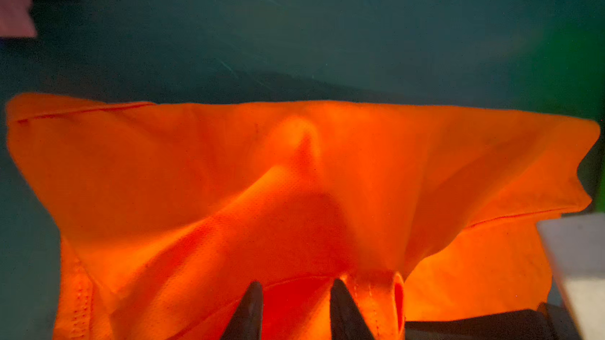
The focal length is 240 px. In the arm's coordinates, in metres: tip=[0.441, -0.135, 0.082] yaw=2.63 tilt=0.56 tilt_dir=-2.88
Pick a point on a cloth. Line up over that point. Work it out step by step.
Cloth: at (195, 199)
Going straight down, the gripper lands at: (254, 218)
Offset right in the image: about -0.033 m
Offset up in the image: about 0.015 m
Image right, in the arm's axes = (cos(yaw), sin(yaw)) = (cos(2.63), sin(2.63)) = (-0.872, 0.490)
Image up, in the arm's axes = (-sin(yaw), cos(yaw)) = (-0.490, -0.872)
Move = offset right * image right + offset up * image up = -0.033 * (-0.872, 0.490) + 0.015 * (-0.490, -0.872) = (0.021, -0.029) m
Goal = tip + move = (0.441, -0.135) + (0.021, -0.029) = (0.462, -0.164) m
Length of the move = sqrt(0.021^2 + (-0.029)^2) = 0.036 m
Lined up to begin with (within 0.02 m)? 0.036 >= 0.02, so no
